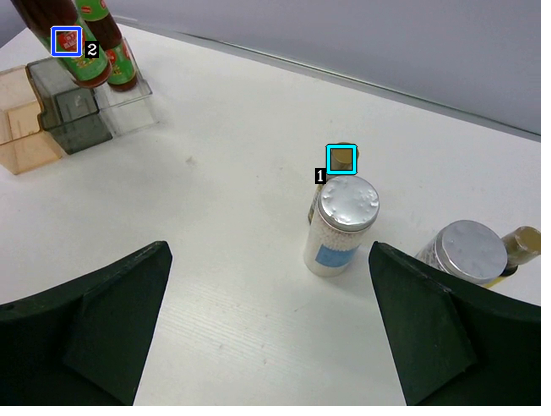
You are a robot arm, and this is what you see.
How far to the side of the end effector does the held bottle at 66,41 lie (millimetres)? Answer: 218 millimeters to the left to line up with the held bottle at 66,41.
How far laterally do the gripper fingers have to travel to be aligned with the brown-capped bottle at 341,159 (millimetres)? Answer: 73 millimeters to the right, more or less.
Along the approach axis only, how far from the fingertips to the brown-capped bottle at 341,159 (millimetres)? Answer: 169 millimeters or so.
